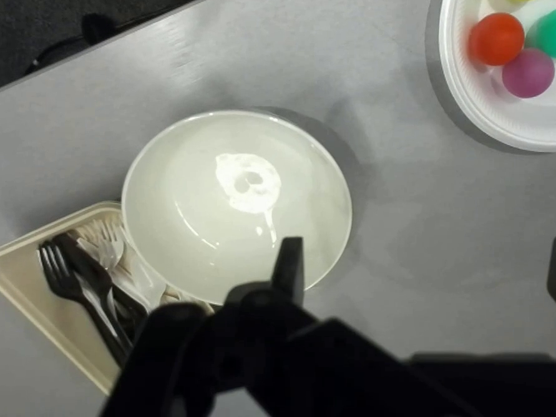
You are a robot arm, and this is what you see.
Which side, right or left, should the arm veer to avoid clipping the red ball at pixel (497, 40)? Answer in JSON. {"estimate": "left"}
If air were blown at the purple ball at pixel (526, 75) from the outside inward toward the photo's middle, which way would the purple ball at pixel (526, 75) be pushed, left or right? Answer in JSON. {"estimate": "left"}
